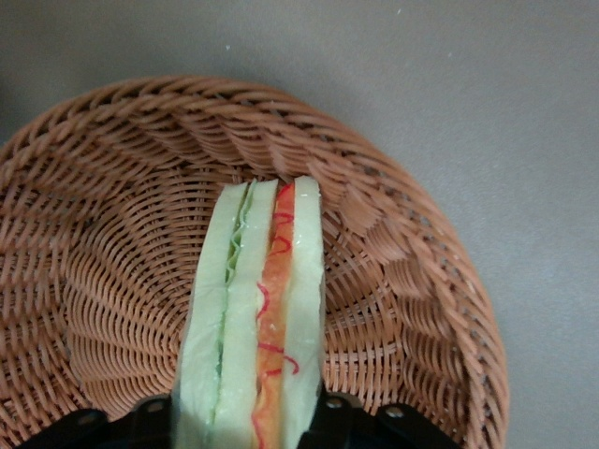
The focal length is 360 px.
1. How far away from the viewer does the sandwich at <254, 319> sit?
a) 25.6 centimetres b) 12.2 centimetres
b)
2. is the point at <166, 85> more distant from the lens than the point at <410, 332>
a) No b) Yes
a)
3. If I drew a straight line from the point at <171, 28> to the sandwich at <254, 319>, how long would it be?
a) 17.2 centimetres b) 29.6 centimetres
a)
4. What depth does the camera see the point at <185, 191> at?
a) 120.0 centimetres b) 36.6 centimetres c) 20.2 centimetres d) 66.3 centimetres
c)
5. Please tell me the depth of the point at <171, 28> as seen from the camera.
a) 20.1 centimetres b) 38.4 centimetres
a)
6. How far into the scene is the point at <124, 224>, counting from the camera?
a) 21.1 centimetres b) 46.4 centimetres
a)
7. Let me know whether the point at <461, 386> is farther from the camera than 35 centimetres.
a) Yes b) No
b)
